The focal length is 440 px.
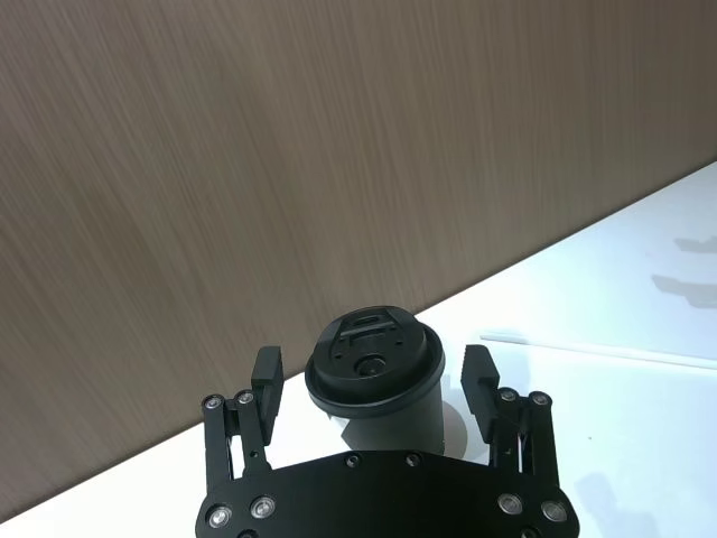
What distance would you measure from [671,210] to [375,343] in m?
0.50

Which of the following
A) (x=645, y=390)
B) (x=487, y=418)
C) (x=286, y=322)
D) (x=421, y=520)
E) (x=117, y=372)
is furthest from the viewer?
(x=286, y=322)

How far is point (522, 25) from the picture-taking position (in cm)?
44.9

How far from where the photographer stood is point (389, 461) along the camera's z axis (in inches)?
5.04

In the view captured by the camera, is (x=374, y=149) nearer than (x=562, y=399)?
No

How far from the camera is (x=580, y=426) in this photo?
30.7 centimetres

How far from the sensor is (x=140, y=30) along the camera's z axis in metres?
0.32

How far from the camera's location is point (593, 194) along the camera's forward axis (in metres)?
0.57

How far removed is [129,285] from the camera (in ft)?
1.18

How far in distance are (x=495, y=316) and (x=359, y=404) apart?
0.25m

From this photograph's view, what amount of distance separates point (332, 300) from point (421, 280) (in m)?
0.11

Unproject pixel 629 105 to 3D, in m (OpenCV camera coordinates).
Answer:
(0.340, -0.207, 0.547)

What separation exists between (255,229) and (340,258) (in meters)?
0.09

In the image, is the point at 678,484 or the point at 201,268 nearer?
the point at 678,484

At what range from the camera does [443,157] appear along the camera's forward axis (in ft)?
1.49

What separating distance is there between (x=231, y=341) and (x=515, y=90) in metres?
0.39

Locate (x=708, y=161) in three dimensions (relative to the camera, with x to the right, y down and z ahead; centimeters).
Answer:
(52.4, -16.3, 65.1)

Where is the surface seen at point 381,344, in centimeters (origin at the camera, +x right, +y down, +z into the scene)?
(1.5, 4.5, 27.2)

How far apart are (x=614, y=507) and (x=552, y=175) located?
38.2 centimetres

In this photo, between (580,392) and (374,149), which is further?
(374,149)

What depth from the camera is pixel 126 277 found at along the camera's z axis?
1.176 ft

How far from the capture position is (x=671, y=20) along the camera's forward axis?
534 millimetres

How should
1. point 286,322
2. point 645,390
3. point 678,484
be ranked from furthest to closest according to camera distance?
1. point 286,322
2. point 645,390
3. point 678,484
